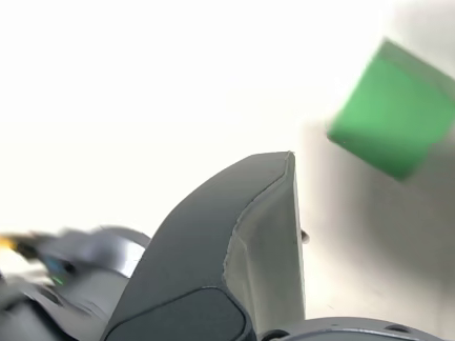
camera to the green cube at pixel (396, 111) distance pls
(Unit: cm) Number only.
16.1
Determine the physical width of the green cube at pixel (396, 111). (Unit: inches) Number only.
1.6
